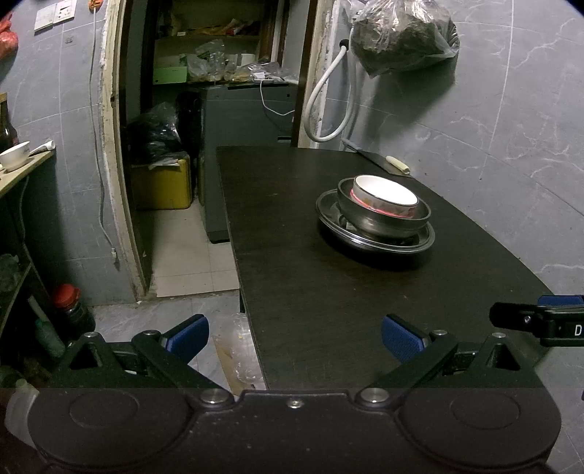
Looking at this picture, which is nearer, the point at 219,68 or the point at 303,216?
the point at 303,216

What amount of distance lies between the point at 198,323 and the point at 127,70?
2036 millimetres

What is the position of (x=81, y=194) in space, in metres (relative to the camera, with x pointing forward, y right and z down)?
(0.748, -0.770, -0.202)

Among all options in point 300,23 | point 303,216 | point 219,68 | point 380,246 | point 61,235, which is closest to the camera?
point 380,246

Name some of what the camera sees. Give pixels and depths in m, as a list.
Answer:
- black table (321, 284): 0.271 m
- steel plate (376, 242): 0.303 m
- hanging bag (401, 32): 0.413 m
- steel bowl (379, 220): 0.294 m
- white hose (328, 109): 0.891 m
- pale handle (398, 164): 0.671 m

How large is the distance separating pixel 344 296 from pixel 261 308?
0.082 meters

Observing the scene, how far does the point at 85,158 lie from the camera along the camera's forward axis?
68.6 cm

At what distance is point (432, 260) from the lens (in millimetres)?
336

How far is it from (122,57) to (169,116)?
101.4 cm

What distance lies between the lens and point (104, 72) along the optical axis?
56.0 cm

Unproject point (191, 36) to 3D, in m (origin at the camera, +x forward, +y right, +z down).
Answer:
(1.402, -0.743, -1.546)

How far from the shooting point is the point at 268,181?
0.478 m

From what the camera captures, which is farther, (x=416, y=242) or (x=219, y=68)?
(x=219, y=68)

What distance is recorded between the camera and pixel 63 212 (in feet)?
2.444

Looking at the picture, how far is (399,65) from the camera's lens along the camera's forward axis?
1.668 ft

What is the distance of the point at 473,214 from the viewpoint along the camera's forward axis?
0.486m

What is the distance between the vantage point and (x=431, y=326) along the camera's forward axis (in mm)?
237

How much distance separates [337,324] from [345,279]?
6.5 cm
